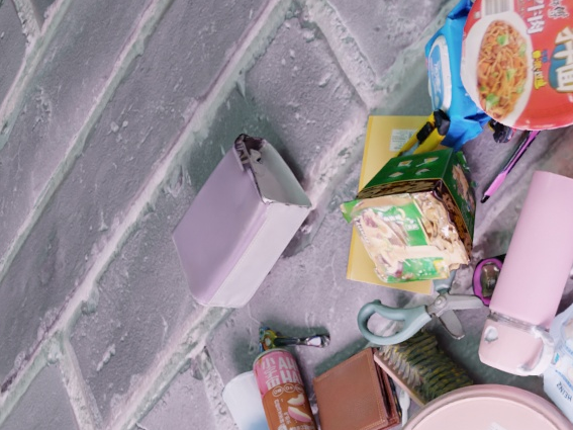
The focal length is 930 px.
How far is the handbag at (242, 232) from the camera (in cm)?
124.5
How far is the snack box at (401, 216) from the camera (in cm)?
99.9
